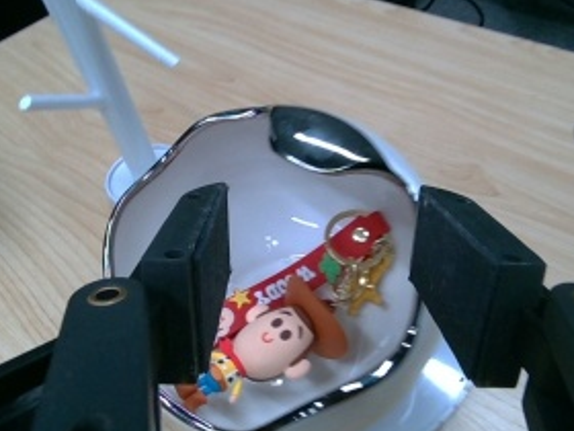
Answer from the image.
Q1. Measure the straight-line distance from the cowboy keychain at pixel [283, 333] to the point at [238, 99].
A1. 0.235 metres

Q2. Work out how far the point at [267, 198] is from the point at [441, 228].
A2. 0.133 metres

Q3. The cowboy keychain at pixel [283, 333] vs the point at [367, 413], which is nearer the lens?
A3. The point at [367, 413]

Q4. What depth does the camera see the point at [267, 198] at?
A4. 0.217 metres

